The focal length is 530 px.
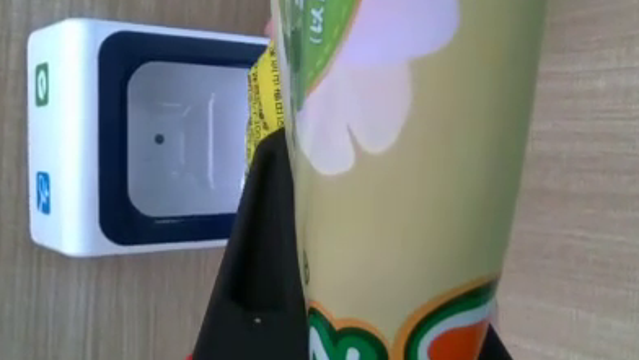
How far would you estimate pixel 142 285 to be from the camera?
0.911ft

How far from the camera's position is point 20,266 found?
0.24 metres

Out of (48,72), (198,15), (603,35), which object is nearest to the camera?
(48,72)

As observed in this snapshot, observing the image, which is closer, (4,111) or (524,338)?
(4,111)

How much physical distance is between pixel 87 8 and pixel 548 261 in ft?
1.12

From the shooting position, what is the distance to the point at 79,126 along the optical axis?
0.20 metres

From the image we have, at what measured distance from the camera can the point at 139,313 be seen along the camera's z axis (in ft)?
0.91

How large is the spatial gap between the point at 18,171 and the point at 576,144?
345mm

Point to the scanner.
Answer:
(141,137)

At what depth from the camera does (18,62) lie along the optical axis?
0.23 meters

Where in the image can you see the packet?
(418, 129)

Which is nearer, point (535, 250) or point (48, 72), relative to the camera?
point (48, 72)

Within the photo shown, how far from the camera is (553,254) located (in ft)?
1.29

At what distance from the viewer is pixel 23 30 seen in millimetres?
227

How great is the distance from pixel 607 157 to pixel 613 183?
0.02 metres

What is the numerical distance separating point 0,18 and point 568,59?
1.155 ft

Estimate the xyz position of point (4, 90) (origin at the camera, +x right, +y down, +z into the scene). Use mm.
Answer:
(-141, -40, 226)

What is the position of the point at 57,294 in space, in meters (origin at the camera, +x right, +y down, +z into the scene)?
(-0.128, 0.056, 0.251)

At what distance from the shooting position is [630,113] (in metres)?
0.35
